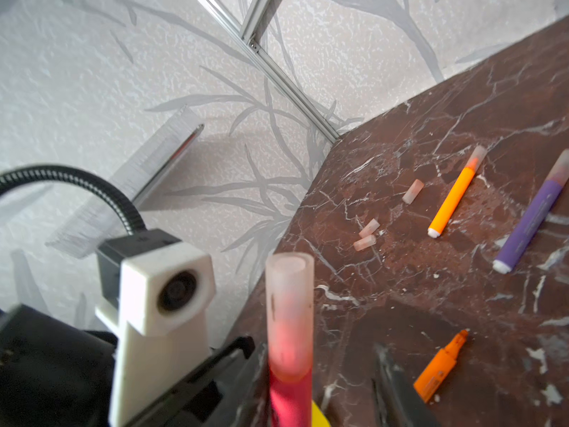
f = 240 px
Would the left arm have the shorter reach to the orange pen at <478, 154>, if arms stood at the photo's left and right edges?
No
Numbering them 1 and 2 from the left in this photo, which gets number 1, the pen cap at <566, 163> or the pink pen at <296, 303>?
The pink pen
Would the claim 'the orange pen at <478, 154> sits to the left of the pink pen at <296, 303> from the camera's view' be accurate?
No
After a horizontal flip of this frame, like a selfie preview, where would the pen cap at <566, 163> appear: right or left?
Left
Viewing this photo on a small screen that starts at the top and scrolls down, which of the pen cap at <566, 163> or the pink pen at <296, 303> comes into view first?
The pen cap
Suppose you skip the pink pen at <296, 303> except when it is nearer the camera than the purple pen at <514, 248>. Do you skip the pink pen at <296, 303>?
No
